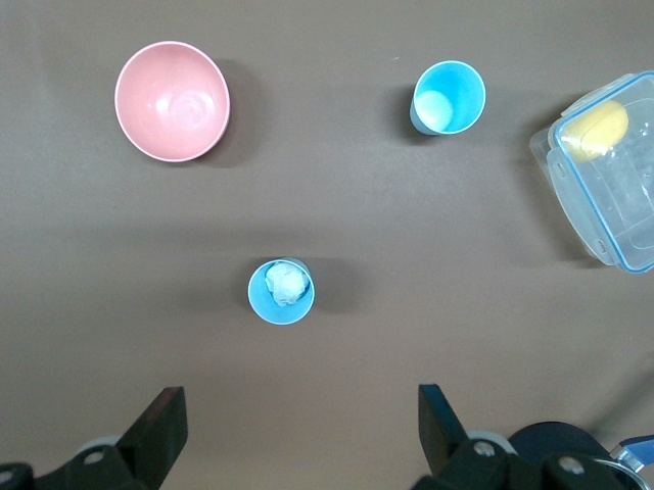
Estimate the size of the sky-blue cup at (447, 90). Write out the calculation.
Physical size ≈ 8.8 cm
Edges: (447, 60), (447, 134)
Size in the image = 134 - 60 = 74 px
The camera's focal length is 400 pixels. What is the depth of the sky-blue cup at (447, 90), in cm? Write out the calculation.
Distance = focal length · physical size / size in the image = 400 · 8.8 / 74 = 47.6 cm
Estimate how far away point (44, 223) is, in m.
0.530
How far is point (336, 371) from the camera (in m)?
0.551
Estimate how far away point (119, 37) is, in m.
0.494
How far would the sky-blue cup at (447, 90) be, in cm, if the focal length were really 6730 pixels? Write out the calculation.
Distance = focal length · physical size / size in the image = 6730 · 8.8 / 74 = 800.3 cm
